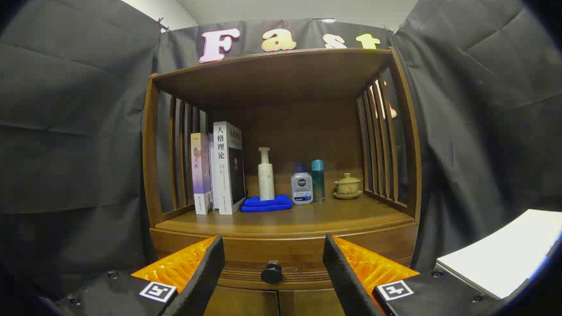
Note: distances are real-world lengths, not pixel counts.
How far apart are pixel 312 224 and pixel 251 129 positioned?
453 mm

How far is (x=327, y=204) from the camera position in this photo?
56.9cm

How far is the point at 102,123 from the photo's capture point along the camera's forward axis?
2.353 ft

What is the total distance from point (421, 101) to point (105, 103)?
1.815 meters

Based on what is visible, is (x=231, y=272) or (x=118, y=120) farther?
(x=118, y=120)

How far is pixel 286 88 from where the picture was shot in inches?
22.75

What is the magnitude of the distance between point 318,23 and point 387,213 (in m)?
1.830

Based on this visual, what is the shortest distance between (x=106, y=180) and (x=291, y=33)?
1725mm

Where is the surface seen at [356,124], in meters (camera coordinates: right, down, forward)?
(0.262, -0.134, 0.696)

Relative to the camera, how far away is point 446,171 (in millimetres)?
840

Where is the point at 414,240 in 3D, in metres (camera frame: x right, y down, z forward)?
(0.258, 0.185, 0.320)

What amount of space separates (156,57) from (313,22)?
132.9 cm

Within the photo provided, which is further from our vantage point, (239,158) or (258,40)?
(258,40)

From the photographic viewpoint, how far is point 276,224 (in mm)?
420

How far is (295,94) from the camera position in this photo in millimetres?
629

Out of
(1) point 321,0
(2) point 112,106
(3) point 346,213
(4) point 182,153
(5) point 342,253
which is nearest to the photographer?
(5) point 342,253

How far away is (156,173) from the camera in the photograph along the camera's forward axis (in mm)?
405

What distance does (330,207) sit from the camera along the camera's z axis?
0.527 meters

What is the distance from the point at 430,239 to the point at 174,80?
53.70 inches

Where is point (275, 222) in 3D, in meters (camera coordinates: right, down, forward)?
(-0.011, 0.158, 0.430)

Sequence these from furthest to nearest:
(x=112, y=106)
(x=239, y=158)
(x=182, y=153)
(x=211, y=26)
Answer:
(x=211, y=26)
(x=112, y=106)
(x=239, y=158)
(x=182, y=153)

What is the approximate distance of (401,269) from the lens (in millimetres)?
82

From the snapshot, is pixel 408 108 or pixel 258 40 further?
pixel 258 40
